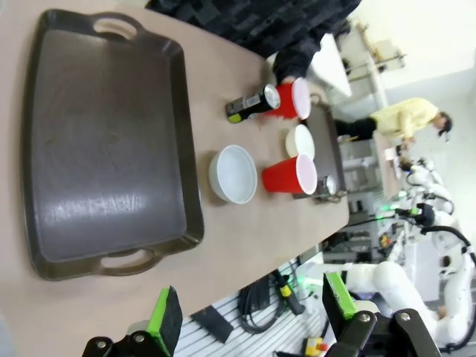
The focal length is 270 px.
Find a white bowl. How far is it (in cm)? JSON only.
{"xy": [232, 171], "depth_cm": 57.7}
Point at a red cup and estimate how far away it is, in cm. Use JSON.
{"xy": [293, 175], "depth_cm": 60.8}
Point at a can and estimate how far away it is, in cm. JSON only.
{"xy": [265, 100], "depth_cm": 55.3}
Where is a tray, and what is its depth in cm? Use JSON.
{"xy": [109, 171], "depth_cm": 38.0}
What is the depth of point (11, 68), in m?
0.252
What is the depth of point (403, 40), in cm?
322.4
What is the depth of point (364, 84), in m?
3.717
